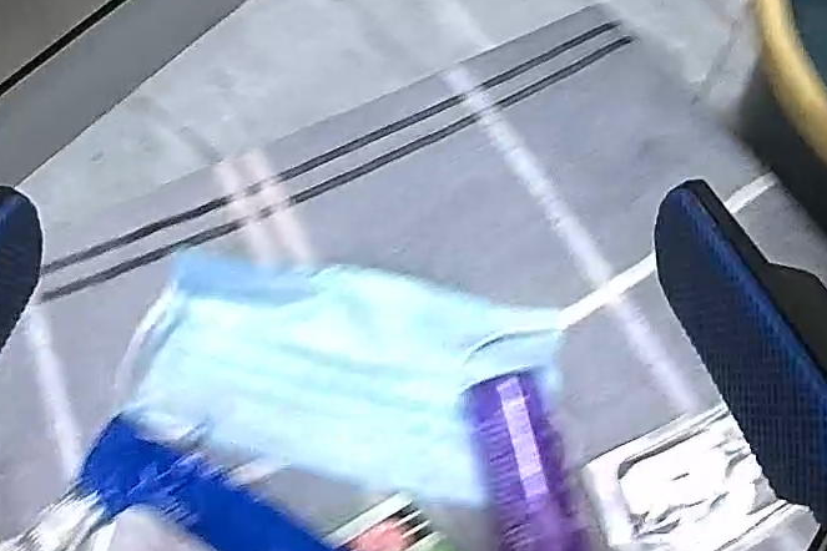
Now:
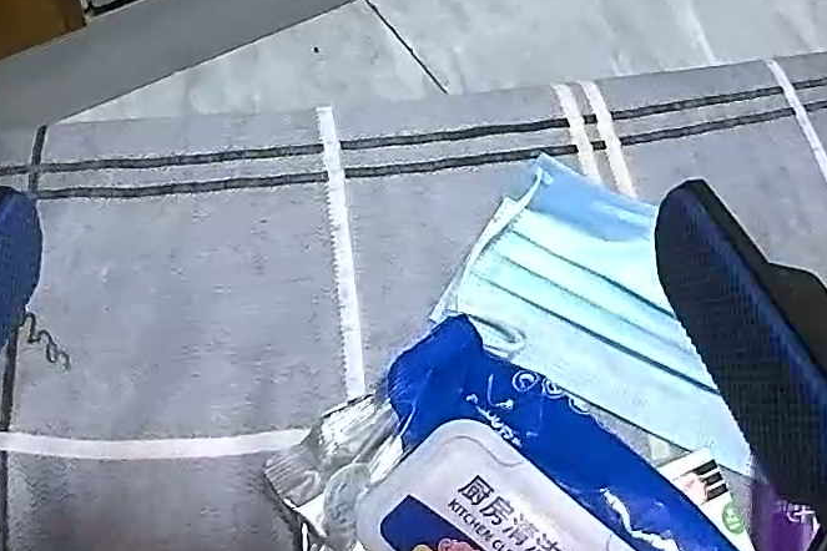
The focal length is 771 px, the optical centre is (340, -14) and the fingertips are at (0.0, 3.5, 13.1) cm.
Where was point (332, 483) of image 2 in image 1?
out of view
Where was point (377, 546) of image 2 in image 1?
out of view
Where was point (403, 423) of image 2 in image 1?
[108, 513]
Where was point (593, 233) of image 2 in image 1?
[262, 304]
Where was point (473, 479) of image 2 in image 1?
out of view
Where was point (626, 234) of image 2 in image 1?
[293, 298]
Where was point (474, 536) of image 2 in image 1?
out of view
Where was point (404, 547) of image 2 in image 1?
out of view
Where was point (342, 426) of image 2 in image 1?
[50, 525]
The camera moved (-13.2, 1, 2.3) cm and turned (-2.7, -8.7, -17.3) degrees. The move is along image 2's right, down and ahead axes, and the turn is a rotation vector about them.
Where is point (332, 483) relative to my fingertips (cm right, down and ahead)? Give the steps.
Same point in image 1: out of view, so can't triangulate
Estimated depth ≈ 21.6 cm
Right of the camera ≈ -0.3 cm
Down from the camera ≈ 16.4 cm
Offset = (right, down, depth) - fingertips = (-0.3, 16.4, 21.6) - (0.0, 3.5, 13.1) = (-0.3, 12.9, 8.5) cm
Between the fingers? no
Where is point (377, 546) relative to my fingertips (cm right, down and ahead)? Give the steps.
Same point in image 1: out of view, so can't triangulate
Estimated depth ≈ 20.6 cm
Right of the camera ≈ 1.2 cm
Down from the camera ≈ 18.6 cm
Offset = (right, down, depth) - fingertips = (1.2, 18.6, 20.6) - (0.0, 3.5, 13.1) = (1.2, 15.1, 7.5) cm
Between the fingers? no
